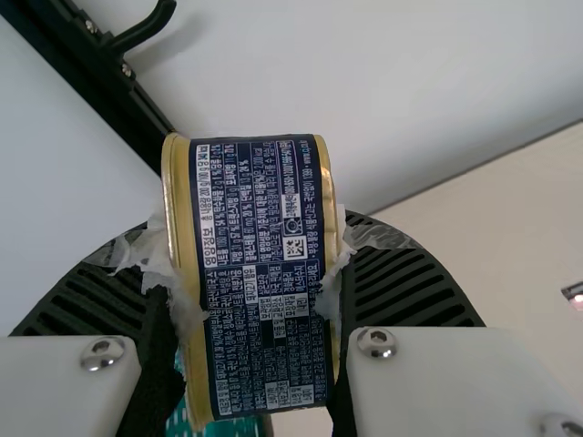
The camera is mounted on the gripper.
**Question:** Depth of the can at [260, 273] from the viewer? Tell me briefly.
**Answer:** It's roughly 0.100 m from the lens.

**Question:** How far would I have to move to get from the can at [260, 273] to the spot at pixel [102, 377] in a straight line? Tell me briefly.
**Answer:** Best guess: 0.047 m.

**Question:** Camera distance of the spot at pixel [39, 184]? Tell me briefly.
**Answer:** About 0.432 m.

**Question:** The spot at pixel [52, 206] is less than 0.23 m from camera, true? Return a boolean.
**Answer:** false

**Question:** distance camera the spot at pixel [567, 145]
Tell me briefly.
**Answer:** Approximately 0.486 m.

